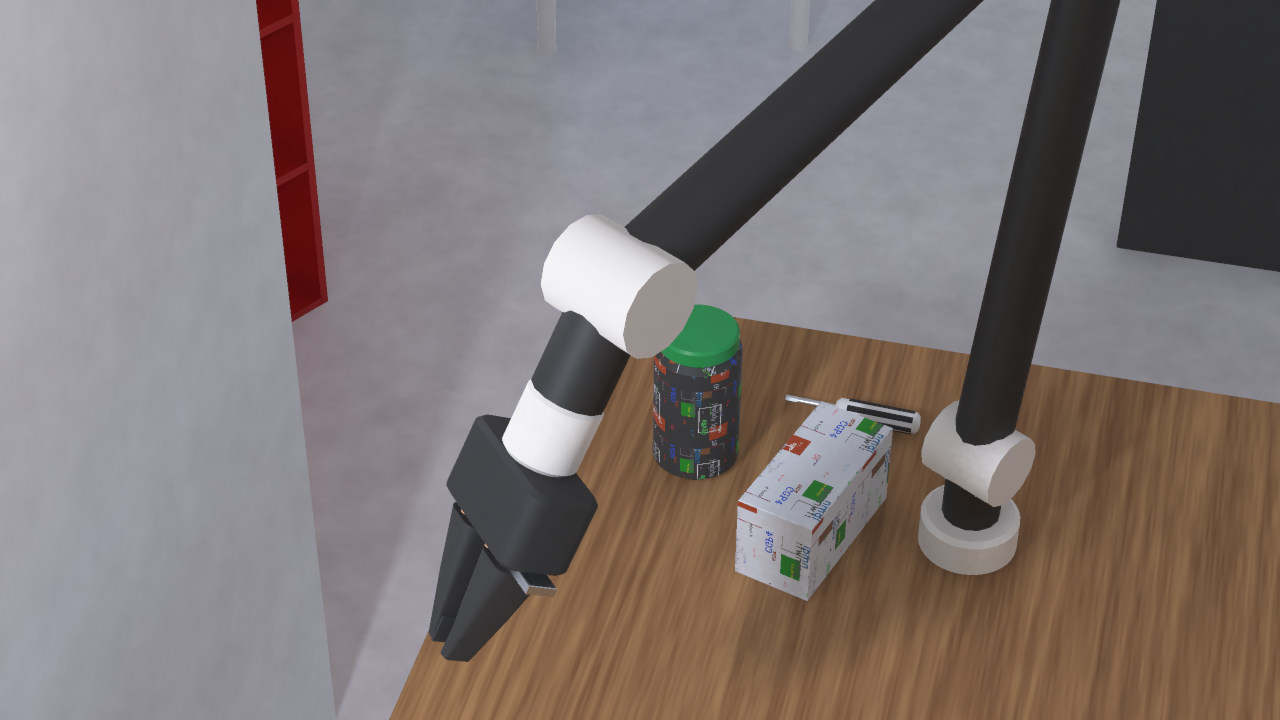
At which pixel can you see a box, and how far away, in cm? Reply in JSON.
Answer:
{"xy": [812, 500], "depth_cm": 177.4}

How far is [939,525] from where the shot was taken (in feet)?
5.945

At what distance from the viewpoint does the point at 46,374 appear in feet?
5.616

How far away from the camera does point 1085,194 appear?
331.6 centimetres

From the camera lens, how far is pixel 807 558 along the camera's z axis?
177.0 cm

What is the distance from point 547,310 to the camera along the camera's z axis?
310.9 centimetres

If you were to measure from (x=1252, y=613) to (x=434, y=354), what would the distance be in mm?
1454

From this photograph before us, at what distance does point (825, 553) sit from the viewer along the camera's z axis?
179.7 cm

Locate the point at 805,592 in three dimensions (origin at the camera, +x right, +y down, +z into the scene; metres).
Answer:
(0.124, 0.175, 1.792)

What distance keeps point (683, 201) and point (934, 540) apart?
0.590m

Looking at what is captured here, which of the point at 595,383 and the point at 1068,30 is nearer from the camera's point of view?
the point at 595,383

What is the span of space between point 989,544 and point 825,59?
1.823 feet

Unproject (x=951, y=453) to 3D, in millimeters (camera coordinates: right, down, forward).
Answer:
(231, 69, 1768)

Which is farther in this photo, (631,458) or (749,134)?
(631,458)

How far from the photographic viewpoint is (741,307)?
3.116 m

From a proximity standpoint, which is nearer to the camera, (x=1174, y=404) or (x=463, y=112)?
(x=1174, y=404)

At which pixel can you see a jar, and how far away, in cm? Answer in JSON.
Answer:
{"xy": [699, 397], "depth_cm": 184.0}

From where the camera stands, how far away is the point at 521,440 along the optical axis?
51.66 inches

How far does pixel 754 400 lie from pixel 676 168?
1.415 meters
